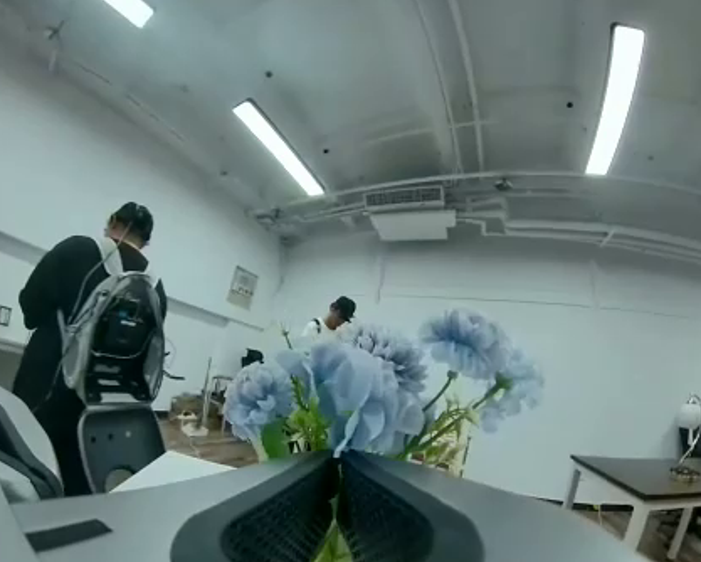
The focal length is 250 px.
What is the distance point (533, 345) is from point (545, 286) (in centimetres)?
66.9

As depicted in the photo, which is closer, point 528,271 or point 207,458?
point 207,458

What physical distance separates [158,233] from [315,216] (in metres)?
1.908

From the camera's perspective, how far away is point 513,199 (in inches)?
109.13

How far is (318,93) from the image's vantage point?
2120 millimetres

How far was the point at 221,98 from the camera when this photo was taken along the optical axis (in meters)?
2.135

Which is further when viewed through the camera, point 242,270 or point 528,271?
point 242,270

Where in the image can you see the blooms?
[355,382]

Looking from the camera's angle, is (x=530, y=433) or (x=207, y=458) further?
(x=530, y=433)

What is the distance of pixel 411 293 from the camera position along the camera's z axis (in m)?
3.061

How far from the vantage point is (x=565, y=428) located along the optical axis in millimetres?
1815

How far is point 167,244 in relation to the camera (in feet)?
8.041

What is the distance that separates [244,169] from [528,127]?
3.172m

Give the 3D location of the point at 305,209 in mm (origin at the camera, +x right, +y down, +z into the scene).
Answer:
(-628, -1012, 3519)

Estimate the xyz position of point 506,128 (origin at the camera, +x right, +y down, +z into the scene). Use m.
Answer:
(1.551, -1.566, 2.200)

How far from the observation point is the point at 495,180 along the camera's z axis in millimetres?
2510

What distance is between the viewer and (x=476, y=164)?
2.618 metres

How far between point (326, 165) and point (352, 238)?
44.05 inches
